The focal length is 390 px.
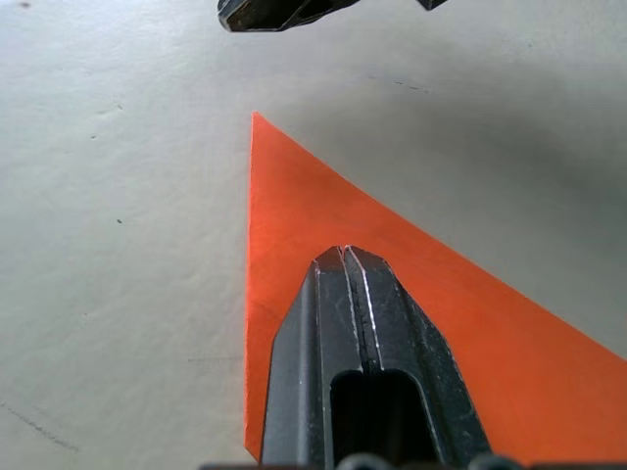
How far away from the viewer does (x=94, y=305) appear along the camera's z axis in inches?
3.68

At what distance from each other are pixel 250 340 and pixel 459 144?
105mm

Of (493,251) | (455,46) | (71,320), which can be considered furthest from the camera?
(455,46)

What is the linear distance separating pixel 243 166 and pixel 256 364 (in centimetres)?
6.2

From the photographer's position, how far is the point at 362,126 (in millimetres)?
143

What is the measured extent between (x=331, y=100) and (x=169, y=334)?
0.335 ft

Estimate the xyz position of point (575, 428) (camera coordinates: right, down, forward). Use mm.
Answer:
(59, 44, 87)

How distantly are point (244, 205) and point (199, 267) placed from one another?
0.024 meters

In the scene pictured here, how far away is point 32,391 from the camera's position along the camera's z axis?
0.269 feet

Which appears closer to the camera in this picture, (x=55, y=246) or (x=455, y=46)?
(x=55, y=246)

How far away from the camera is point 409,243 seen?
0.373 ft

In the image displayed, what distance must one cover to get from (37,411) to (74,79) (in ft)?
0.365

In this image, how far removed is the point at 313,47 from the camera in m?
0.165

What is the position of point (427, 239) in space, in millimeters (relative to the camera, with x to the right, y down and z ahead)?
(34, 2, 116)

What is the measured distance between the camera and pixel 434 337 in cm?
6.5

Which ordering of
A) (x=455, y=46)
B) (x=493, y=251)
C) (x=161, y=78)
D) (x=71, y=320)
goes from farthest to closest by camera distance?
(x=455, y=46) → (x=161, y=78) → (x=493, y=251) → (x=71, y=320)

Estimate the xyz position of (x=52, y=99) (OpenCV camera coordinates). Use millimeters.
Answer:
(-88, -45, 130)

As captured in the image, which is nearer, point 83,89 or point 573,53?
point 83,89

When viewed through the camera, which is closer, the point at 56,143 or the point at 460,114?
the point at 56,143

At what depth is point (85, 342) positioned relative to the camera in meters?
0.089

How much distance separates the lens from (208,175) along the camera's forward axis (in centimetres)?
12.0

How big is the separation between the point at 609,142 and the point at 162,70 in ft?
0.592

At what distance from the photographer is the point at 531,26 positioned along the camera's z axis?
0.202 meters
